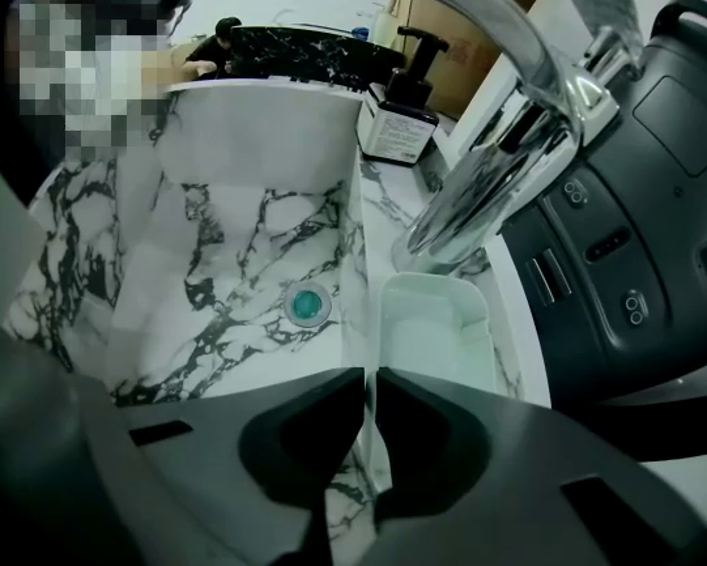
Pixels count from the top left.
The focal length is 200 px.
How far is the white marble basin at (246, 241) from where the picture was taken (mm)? Around 268mm.
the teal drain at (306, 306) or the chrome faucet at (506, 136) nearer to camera The chrome faucet.
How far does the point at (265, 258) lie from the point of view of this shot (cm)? Around 26.5cm.
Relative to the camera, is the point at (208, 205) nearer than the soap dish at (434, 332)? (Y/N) N.
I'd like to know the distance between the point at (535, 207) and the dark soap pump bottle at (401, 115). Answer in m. Around 0.378m.
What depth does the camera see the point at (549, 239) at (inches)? Around 10.9in.
